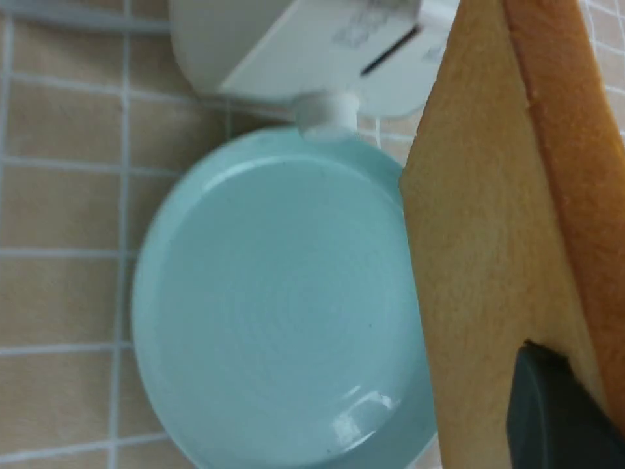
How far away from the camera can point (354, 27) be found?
0.702 feet

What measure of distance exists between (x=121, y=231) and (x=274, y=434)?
0.117 meters

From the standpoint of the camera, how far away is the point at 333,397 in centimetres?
30.3

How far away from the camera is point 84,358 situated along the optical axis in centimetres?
24.2

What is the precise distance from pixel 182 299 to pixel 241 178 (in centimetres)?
6.9

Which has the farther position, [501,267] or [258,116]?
[258,116]

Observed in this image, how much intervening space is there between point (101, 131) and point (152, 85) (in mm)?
34

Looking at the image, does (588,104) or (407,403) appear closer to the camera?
(588,104)

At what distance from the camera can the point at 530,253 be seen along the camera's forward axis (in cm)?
9.9

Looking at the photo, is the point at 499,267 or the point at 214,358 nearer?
the point at 499,267

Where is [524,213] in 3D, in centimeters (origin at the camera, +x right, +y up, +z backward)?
(3.7, 0.4, -10.1)

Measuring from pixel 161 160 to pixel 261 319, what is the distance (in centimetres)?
8.8

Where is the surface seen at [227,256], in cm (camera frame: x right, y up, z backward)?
(-4.1, -1.1, -28.5)

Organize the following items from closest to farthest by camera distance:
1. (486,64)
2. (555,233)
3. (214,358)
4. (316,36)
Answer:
(555,233) → (486,64) → (316,36) → (214,358)

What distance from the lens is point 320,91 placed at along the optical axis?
0.268 metres

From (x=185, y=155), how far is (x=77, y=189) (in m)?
0.051

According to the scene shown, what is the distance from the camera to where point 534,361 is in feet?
0.338

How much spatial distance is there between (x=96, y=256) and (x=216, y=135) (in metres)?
0.084

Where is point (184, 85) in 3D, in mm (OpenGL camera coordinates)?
(-62, 72, -293)

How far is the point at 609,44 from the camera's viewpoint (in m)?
0.478

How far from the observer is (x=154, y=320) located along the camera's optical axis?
0.845 ft

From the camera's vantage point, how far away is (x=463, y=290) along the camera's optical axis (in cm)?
14.4

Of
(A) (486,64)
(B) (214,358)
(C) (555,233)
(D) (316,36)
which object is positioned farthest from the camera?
(B) (214,358)
